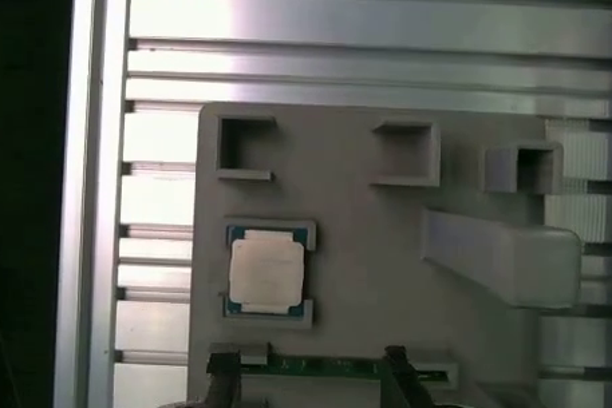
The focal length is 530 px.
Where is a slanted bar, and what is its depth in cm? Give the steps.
Pixel: (502, 254)
Edge pixels: (494, 294), (504, 224)
Apparent size = √((504 − 494)² + (294 − 224)²) = 71 px
Physical size ≈ 2.7 cm
Distance from the camera = focal length × physical size / apparent size = 530 × 2.7 / 71 = 20.2 cm
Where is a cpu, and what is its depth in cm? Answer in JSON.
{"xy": [265, 272], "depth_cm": 31.5}
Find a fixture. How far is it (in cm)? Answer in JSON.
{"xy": [362, 280], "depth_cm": 33.0}
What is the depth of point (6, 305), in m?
1.171
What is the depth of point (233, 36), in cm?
34.1
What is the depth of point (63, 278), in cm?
33.7
